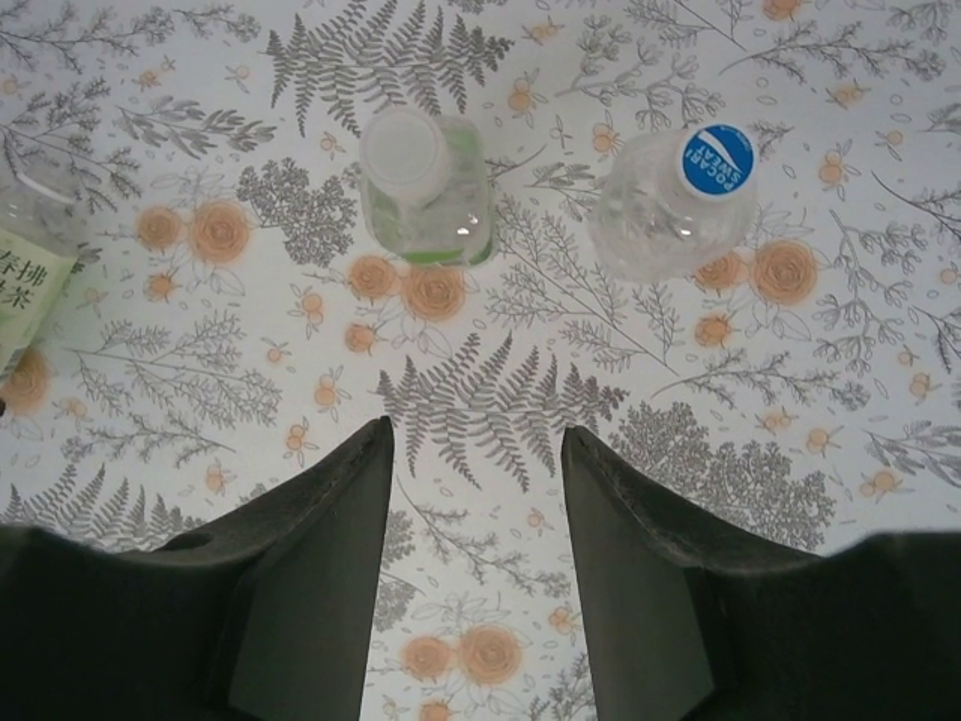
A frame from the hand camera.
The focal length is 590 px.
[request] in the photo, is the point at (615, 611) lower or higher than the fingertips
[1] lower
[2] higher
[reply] 1
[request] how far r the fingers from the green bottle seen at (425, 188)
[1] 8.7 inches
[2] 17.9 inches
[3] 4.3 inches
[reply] 3
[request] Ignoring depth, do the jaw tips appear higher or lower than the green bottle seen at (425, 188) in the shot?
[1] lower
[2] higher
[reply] 1
